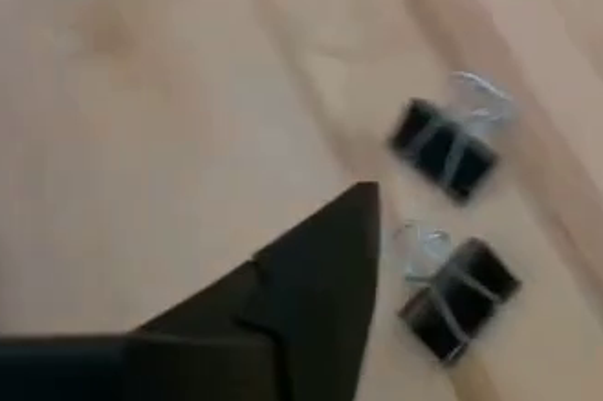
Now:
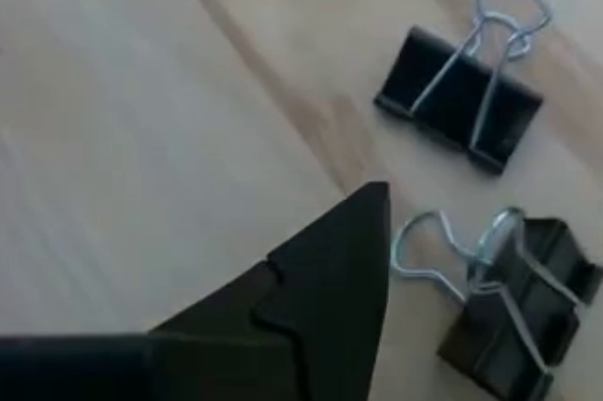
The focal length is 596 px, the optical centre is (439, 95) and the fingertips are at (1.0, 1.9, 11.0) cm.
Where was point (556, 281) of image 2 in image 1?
[480, 285]
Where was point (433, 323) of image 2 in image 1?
[398, 295]
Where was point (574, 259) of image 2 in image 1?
[497, 271]
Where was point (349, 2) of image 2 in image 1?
[383, 68]
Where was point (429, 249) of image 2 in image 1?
[407, 250]
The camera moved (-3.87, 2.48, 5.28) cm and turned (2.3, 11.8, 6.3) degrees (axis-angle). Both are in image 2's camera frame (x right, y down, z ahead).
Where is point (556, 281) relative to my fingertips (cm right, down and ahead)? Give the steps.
In image 1: (480, 285)
Lens distortion: small
Corrected for the turn = (480, 285) rotated by (-2.3, -11.8, -6.3) degrees = (379, 313)
Shift in x = 379 - 556 = -177 px
Pixels from centre = 379 - 439 = -60 px
Depth = (focal length × move right - pixels from centre × move ahead) / shift = (596 × (-3.87) - (-60) × 5.28) / (-177) = (-2306.52 - (-316.8)) / (-177) = -1989.72 / (-177) = 11.2 cm
Right of the camera = (x - centre x) × depth / focal length = (556 - 439) × 11.2 / 596 = 2.2 cm
Down from the camera = (y - centre y) × depth / focal length = (281 - 95) × 11.2 / 596 = 3.5 cm
Offset = (right, down, depth) - fingertips = (2.2, 3.5, 11.2) - (1.0, 1.9, 11.0) = (1.2, 1.6, 0.2) cm
Would closing now pinch that exact spot? maybe
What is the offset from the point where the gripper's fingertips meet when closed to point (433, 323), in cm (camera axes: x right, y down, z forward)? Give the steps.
In image 1: (398, 295)
Lens distortion: small
Corrected for the turn = (398, 295) rotated by (-2.3, -11.8, -6.3) degrees = (295, 340)
Shift in x = 295 - 433 = -138 px
Pixels from centre = 295 - 439 = -144 px
Depth = (focal length × move right - pixels from centre × move ahead) / shift = (596 × (-3.87) - (-144) × 5.28) / (-138) = (-2306.52 - (-760.32)) / (-138) = -1546.2 / (-138) = 11.2 cm
Right of the camera = (x - centre x) × depth / focal length = (433 - 439) × 11.2 / 596 = -0.1 cm
Down from the camera = (y - centre y) × depth / focal length = (323 - 95) × 11.2 / 596 = 4.3 cm
Offset = (right, down, depth) - fingertips = (-0.1, 4.3, 11.2) - (1.0, 1.9, 11.0) = (-1.1, 2.4, 0.2) cm
Would closing now pinch that exact spot? no
